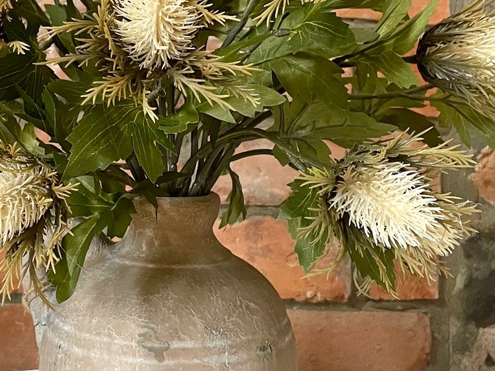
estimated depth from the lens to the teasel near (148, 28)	72 centimeters
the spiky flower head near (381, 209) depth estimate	75 centimeters
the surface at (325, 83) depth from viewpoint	80 centimeters
